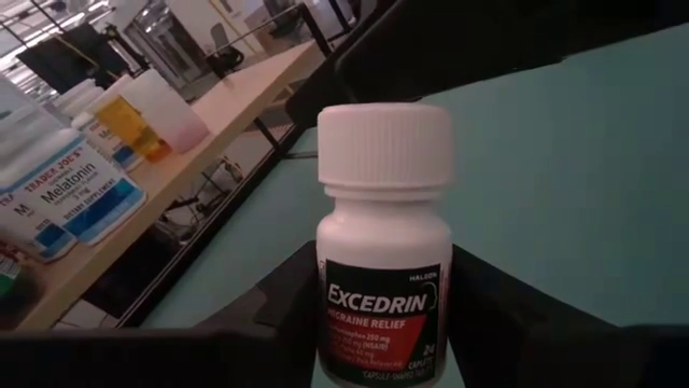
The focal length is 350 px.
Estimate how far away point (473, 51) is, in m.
0.072
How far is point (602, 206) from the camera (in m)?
0.230
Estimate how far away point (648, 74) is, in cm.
29.0
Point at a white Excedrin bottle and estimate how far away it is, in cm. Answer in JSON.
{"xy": [383, 248], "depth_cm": 7.2}
